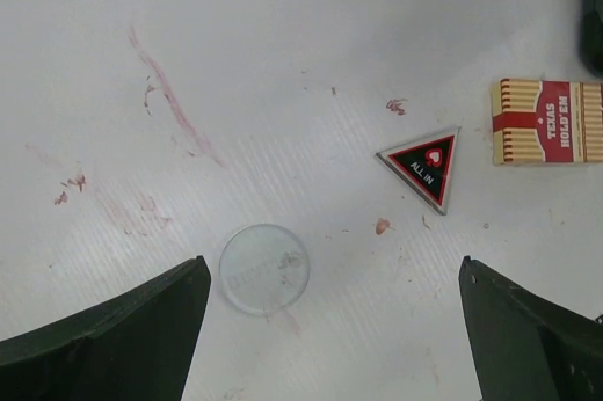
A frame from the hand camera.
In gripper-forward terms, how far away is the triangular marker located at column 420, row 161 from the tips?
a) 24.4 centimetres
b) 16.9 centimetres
b) 16.9 centimetres
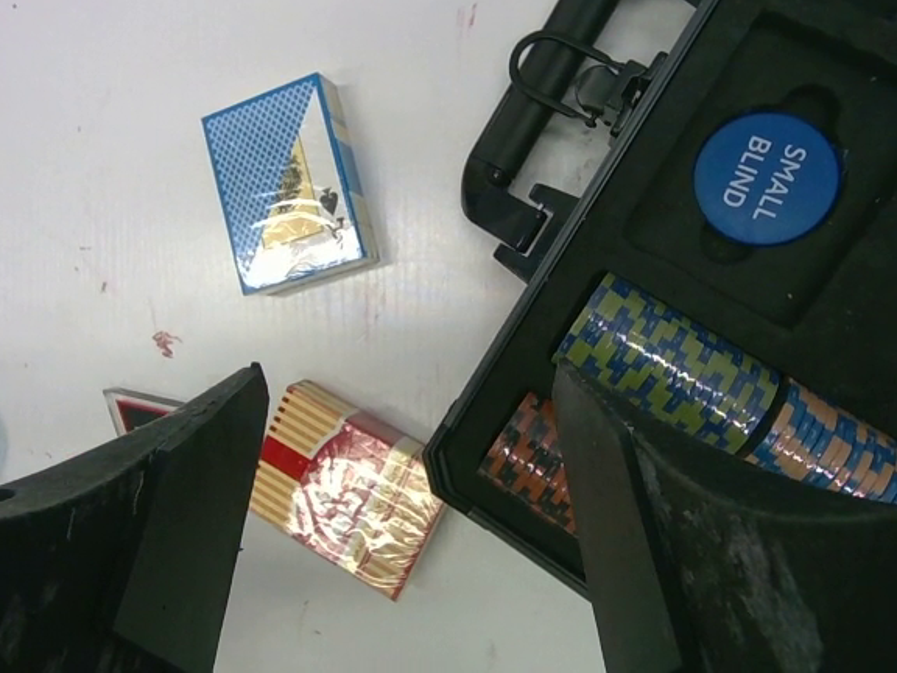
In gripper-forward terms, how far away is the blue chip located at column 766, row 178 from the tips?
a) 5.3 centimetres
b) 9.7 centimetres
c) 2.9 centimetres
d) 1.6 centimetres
b) 9.7 centimetres
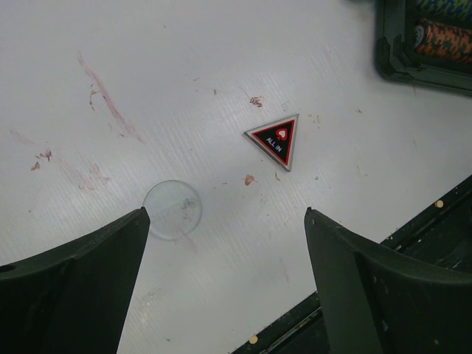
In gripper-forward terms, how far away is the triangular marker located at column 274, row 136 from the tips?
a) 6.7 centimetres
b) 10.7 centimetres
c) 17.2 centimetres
c) 17.2 centimetres
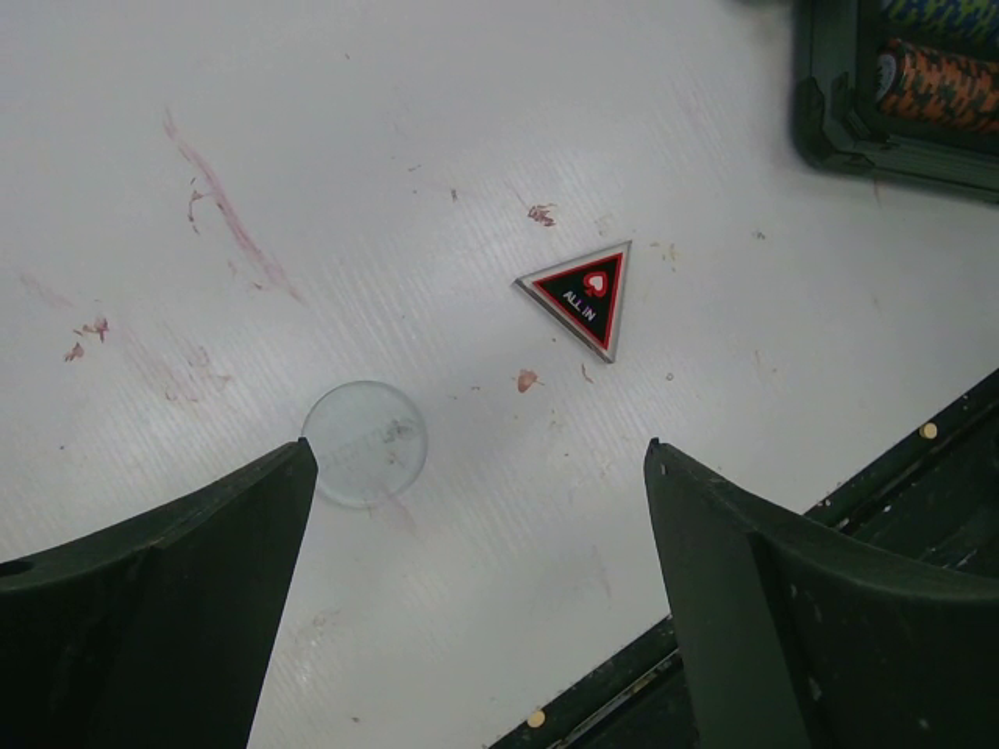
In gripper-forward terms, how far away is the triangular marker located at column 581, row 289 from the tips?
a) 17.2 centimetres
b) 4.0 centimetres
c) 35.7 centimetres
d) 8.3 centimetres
a) 17.2 centimetres
